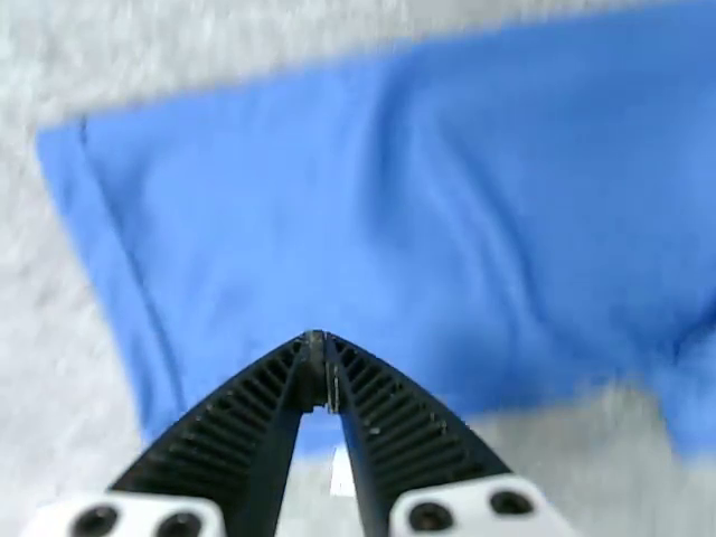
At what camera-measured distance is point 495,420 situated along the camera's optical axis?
0.226m

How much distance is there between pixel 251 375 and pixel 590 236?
15.7 cm

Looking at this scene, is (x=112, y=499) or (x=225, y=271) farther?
(x=225, y=271)

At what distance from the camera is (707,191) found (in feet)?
0.653

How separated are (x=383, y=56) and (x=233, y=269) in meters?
0.101

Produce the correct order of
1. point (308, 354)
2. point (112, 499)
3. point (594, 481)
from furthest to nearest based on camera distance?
point (594, 481) > point (308, 354) > point (112, 499)

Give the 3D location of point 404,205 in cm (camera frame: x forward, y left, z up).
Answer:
(20.3, -2.4, 2.3)

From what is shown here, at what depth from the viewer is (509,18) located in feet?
0.615

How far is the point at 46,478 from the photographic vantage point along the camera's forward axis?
23.7cm

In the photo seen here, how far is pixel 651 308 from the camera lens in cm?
21.3

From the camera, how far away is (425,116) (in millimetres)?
194

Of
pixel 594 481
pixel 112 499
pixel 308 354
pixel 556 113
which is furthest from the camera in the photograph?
pixel 594 481

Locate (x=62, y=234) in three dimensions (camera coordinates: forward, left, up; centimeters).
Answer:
(20.5, 11.4, 1.2)

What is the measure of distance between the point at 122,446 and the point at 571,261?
212 mm

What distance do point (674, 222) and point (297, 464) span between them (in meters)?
0.190

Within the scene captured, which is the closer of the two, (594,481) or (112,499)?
(112,499)

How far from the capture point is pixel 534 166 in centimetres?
19.9

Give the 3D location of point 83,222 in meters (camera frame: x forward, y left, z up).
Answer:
(0.203, 0.104, 0.017)

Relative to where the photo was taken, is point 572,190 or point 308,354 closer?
point 308,354

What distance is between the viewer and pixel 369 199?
0.664ft

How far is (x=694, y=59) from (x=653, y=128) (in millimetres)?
27

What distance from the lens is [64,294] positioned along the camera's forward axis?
212mm

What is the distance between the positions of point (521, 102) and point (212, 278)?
0.140m
